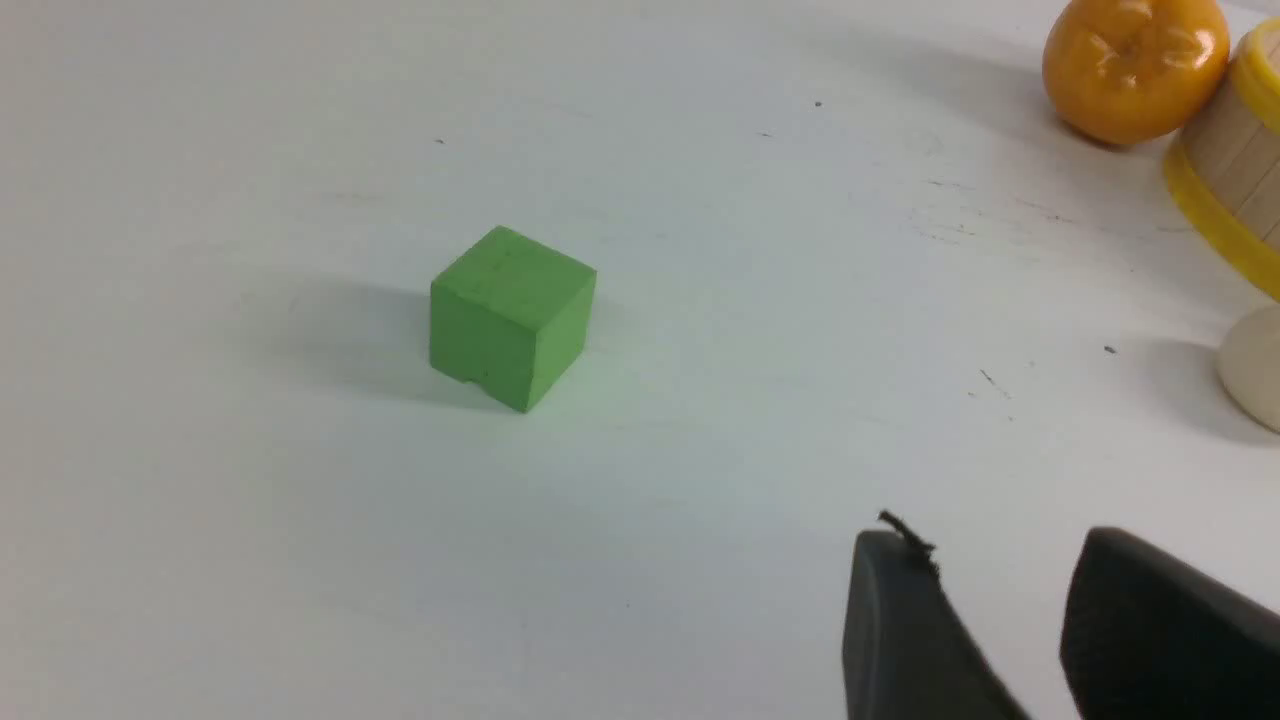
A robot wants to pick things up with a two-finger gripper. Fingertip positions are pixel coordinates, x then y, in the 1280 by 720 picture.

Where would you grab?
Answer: [[420, 303], [600, 381]]

